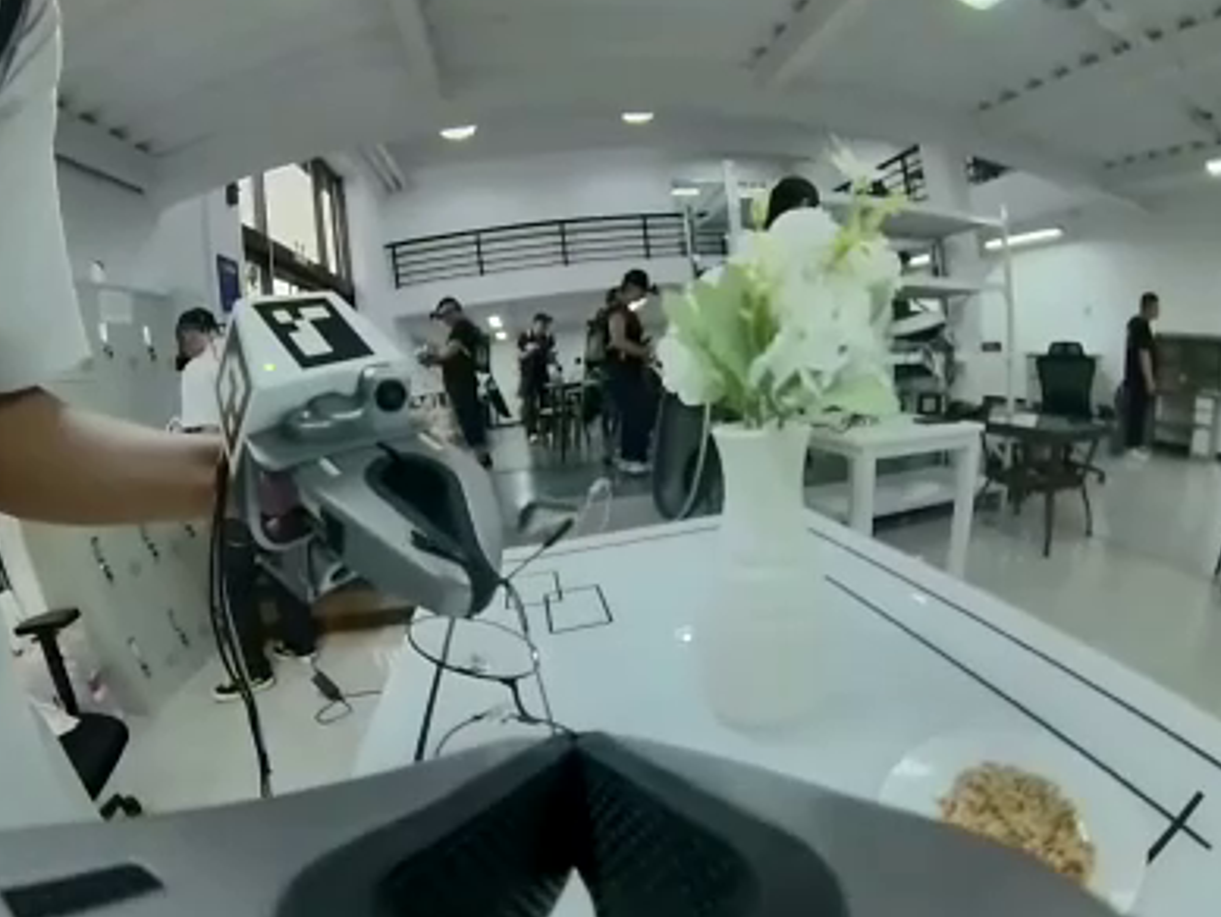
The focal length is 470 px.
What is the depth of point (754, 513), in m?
0.276
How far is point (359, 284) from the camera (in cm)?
643.1
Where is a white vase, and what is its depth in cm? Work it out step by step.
Position in the image: (761, 661)
Edge pixels: (714, 576), (820, 576)
Span in the image = 820 - 714 = 106 px
Actual span ≈ 6.9 cm
Depth = focal length * actual span / span in the image = 470 * 6.9 / 106 = 30.6 cm
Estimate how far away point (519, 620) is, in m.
0.523
